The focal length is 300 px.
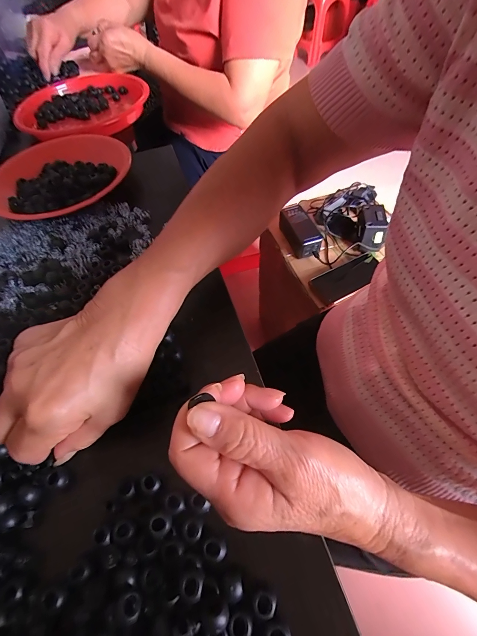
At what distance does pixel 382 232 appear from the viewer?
0.630 meters

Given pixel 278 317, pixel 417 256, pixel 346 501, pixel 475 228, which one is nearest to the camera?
pixel 346 501

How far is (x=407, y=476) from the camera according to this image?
0.281 meters

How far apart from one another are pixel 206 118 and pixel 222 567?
0.836 m

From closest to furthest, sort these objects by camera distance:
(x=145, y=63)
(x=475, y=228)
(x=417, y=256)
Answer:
(x=475, y=228), (x=417, y=256), (x=145, y=63)

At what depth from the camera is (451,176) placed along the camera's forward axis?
0.693 ft

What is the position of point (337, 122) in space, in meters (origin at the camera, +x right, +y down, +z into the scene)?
(0.084, -0.166, 0.261)

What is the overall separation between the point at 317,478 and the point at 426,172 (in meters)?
0.224

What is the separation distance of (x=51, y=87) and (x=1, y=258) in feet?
1.592

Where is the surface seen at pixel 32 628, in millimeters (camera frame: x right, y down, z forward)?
(-115, 174, 157)

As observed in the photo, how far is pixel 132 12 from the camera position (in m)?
0.780

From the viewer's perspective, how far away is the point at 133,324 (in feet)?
0.640

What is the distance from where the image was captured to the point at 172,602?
6.26 inches

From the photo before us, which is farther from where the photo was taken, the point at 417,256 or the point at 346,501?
the point at 417,256

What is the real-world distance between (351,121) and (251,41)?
530mm

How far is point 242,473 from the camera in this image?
14.8 cm

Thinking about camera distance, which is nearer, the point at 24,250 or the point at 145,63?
the point at 24,250

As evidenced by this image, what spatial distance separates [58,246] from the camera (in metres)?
0.344

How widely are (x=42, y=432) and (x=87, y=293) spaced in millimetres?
163

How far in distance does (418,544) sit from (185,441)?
0.128 meters

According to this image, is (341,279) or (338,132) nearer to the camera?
(338,132)

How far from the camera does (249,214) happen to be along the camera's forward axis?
0.855ft

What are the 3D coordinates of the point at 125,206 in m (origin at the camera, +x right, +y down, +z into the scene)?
(-0.144, -0.141, 0.376)
